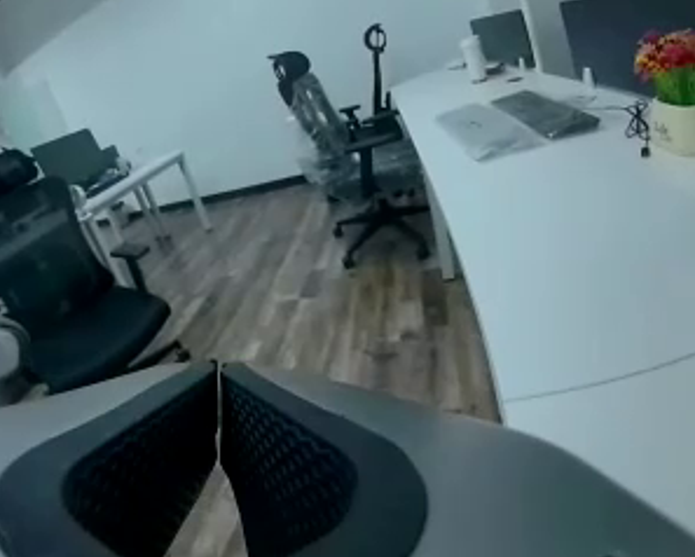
### Is the point at (272,1) or the point at (207,127) the nearer one?
A) the point at (272,1)
B) the point at (207,127)
A

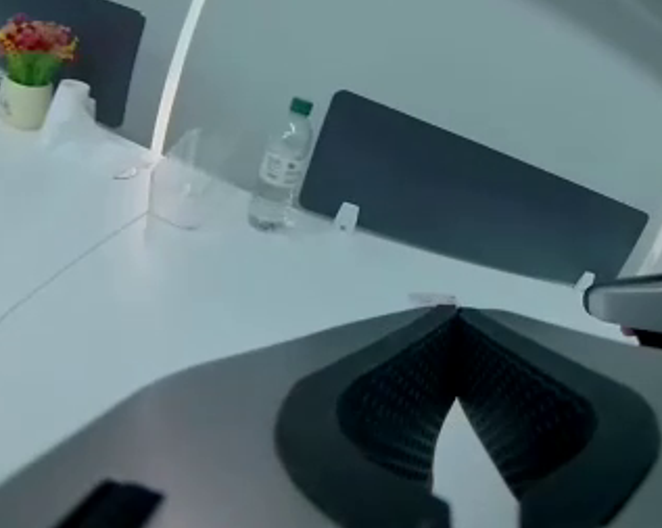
### Is the point at (188,40) or the point at (186,316) the nearer one?
A) the point at (186,316)
B) the point at (188,40)
A

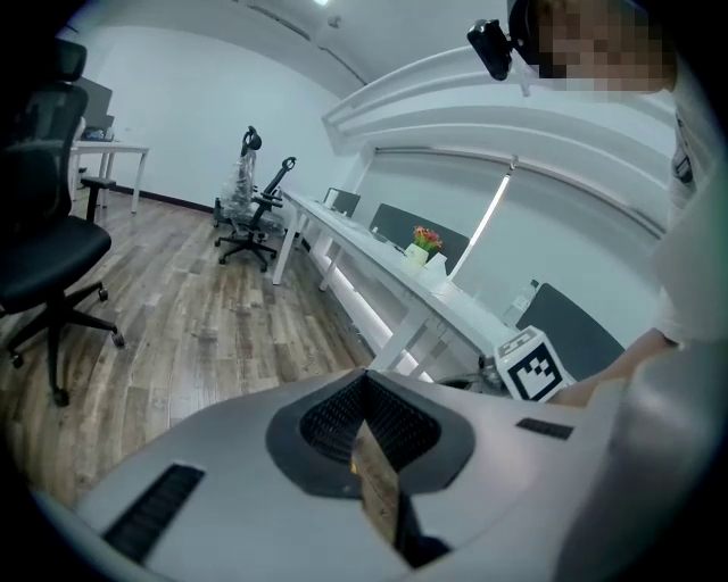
### Is the point at (386,233) or the point at (299,241) the nearer one?
A) the point at (386,233)
B) the point at (299,241)
A

